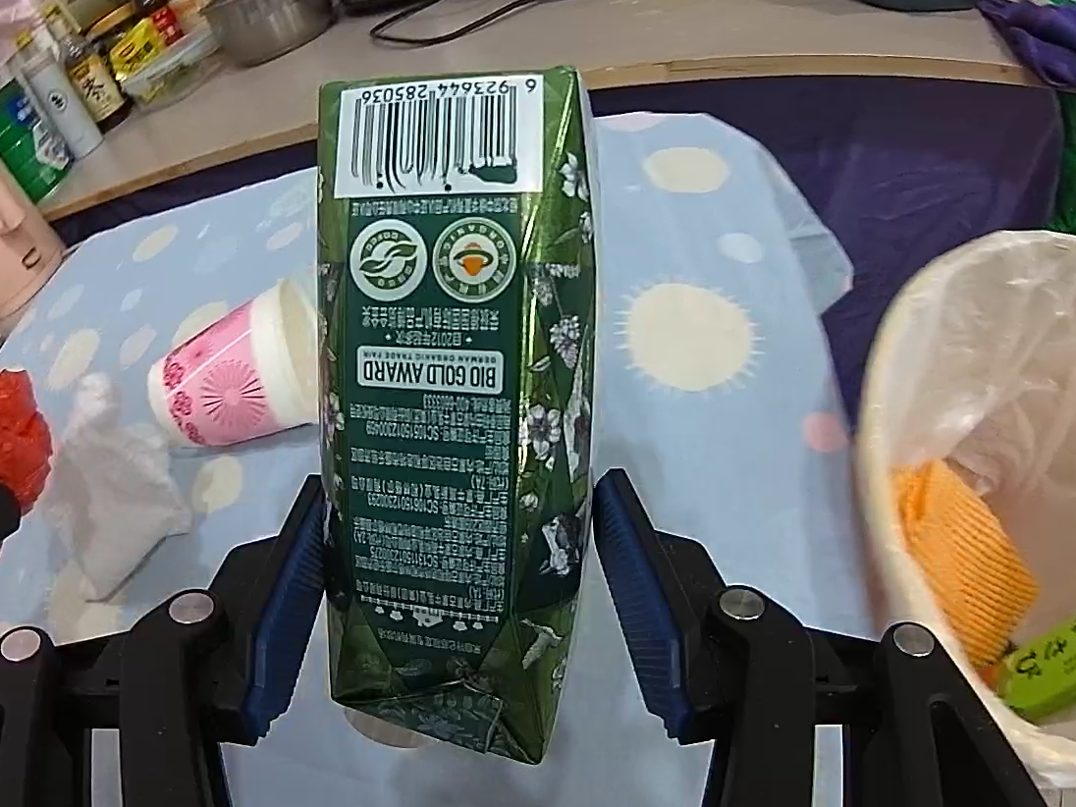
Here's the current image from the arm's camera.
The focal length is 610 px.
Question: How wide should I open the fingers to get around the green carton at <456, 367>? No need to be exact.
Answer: 42mm.

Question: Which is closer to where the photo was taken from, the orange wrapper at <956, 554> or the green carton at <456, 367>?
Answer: The green carton.

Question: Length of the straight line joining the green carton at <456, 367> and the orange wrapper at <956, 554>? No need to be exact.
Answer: 331mm.

